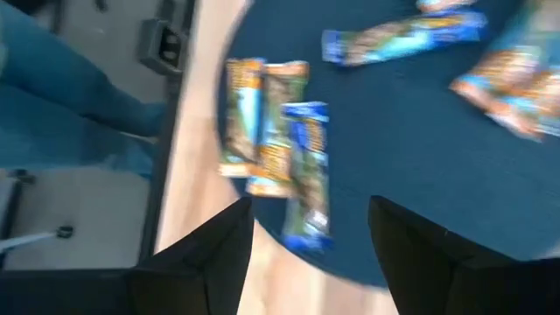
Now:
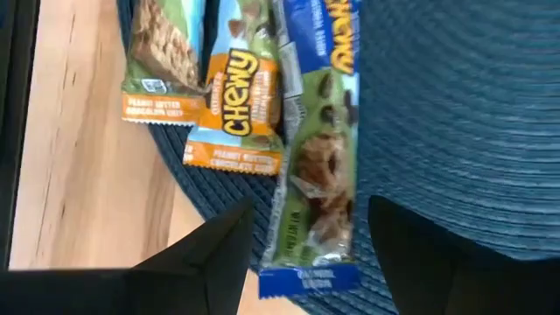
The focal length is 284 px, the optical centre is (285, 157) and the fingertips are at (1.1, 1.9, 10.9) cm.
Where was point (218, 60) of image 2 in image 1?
[264, 148]
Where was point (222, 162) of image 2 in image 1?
[268, 192]
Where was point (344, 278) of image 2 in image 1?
[327, 244]
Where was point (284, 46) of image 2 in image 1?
[292, 143]
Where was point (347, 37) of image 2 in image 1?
[319, 139]
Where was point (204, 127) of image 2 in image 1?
[259, 177]
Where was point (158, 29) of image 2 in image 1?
[237, 135]
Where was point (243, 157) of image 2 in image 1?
[277, 190]
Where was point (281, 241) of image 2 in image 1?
[295, 225]
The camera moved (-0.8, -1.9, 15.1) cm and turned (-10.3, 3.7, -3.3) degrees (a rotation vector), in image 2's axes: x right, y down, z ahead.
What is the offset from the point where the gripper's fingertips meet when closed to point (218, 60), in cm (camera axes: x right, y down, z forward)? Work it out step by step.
Same point in image 1: (264, 148)
Lens distortion: small
With the camera's turn undone = (264, 148) rotated by (10.3, -3.7, 3.3) degrees = (247, 94)
Shift in y = 94 - 60 = 34 px
Pixels from centre = 94 - 157 = -63 px
Depth = (focal length · move down - pixels from centre · move ahead) / shift = (284 · (-1.9) - (-63) · 15.1) / 34 = (-539.6 - (-951.3)) / 34 = 411.7 / 34 = 12.1 cm
Right of the camera = (x - centre x) · depth / focal length = (218 - 285) · 12.1 / 284 = -2.9 cm
Down from the camera = (y - centre y) · depth / focal length = (60 - 157) · 12.1 / 284 = -4.1 cm
Offset = (right, down, depth) - fingertips = (-2.9, -4.1, 12.1) - (1.1, 1.9, 10.9) = (-4.0, -6.0, 1.2) cm
Between the fingers? no
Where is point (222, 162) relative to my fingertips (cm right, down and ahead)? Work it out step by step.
Same point in image 1: (268, 192)
Lens distortion: small
With the camera's turn undone = (268, 192) rotated by (10.3, -3.7, 3.3) degrees = (249, 139)
Shift in x = 249 - 222 = 27 px
Pixels from centre = 249 - 285 = -36 px
Depth = (focal length · move right - pixels from centre · move ahead) / shift = (284 · (-0.8) - (-36) · 15.1) / 27 = (-227.2 - (-543.6)) / 27 = 316.4 / 27 = 11.7 cm
Right of the camera = (x - centre x) · depth / focal length = (222 - 285) · 11.7 / 284 = -2.6 cm
Down from the camera = (y - centre y) · depth / focal length = (162 - 157) · 11.7 / 284 = 0.2 cm
Offset = (right, down, depth) - fingertips = (-2.6, 0.2, 11.7) - (1.1, 1.9, 10.9) = (-3.7, -1.7, 0.8) cm
Between the fingers? maybe
